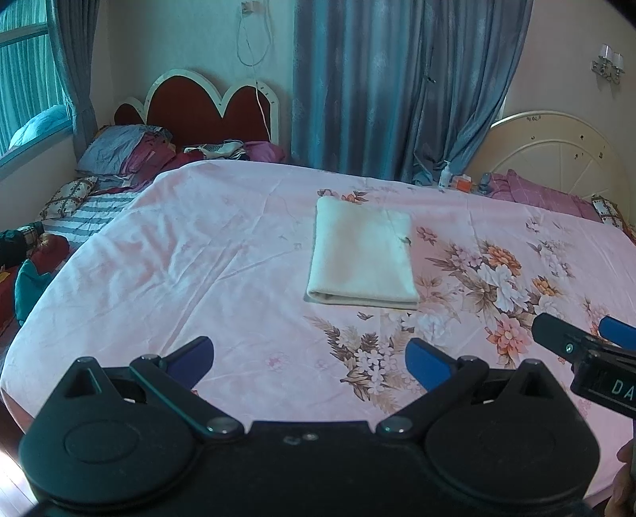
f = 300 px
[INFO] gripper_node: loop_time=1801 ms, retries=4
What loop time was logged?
1801 ms
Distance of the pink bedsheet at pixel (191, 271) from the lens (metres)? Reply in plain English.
The distance between the lens and the pink bedsheet at pixel (191, 271) is 0.504 meters.
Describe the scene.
A bedroom is seen from behind a black gripper, with a folded pale cloth lying on a large pink floral bedsheet. Blue curtains hang behind the bed, and there are headboards at the left and right. Pillows and other fabrics are piled on the left side near a window.
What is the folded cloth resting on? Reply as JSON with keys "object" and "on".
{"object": "folded cloth", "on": "bedsheet"}
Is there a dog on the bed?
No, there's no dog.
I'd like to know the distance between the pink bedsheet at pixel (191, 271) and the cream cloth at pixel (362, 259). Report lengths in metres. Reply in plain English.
Straight-line distance, the pink bedsheet at pixel (191, 271) to the cream cloth at pixel (362, 259): 0.306 meters.
